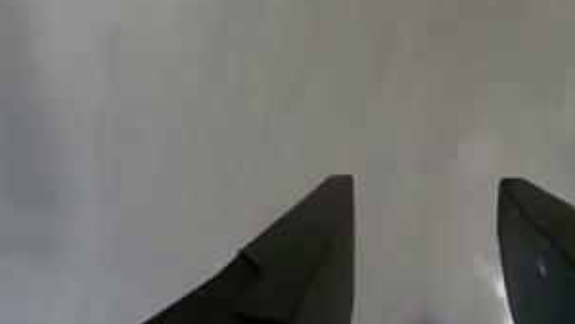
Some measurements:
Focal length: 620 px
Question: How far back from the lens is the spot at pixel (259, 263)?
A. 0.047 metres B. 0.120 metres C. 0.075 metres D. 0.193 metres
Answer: C

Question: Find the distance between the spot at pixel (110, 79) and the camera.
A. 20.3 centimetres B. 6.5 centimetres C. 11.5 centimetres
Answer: A

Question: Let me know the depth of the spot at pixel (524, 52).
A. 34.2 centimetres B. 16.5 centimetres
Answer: B

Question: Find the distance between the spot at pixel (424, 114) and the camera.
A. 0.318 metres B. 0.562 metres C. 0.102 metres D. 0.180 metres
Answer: D

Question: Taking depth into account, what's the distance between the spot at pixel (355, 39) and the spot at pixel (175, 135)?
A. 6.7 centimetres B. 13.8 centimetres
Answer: A

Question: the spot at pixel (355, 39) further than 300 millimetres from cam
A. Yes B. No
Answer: B

